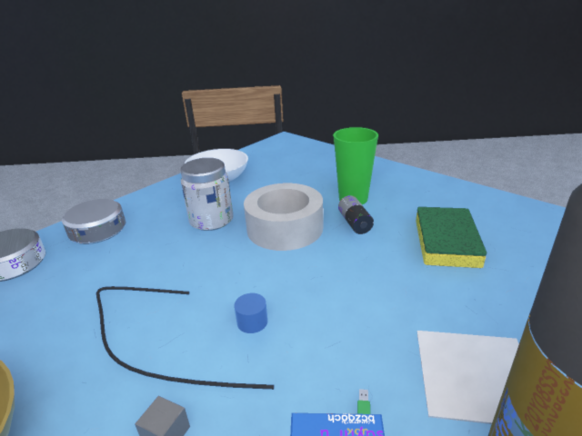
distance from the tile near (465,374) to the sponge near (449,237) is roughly 200 millimeters
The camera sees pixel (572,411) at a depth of 210 millimeters.
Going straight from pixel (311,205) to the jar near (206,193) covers 150 millimeters.
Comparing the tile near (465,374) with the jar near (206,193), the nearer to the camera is the tile.
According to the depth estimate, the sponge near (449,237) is 540 millimeters from the camera.
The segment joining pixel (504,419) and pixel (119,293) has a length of 430 millimeters.
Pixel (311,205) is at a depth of 583 millimeters.
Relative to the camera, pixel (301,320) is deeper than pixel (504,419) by 194 millimeters.
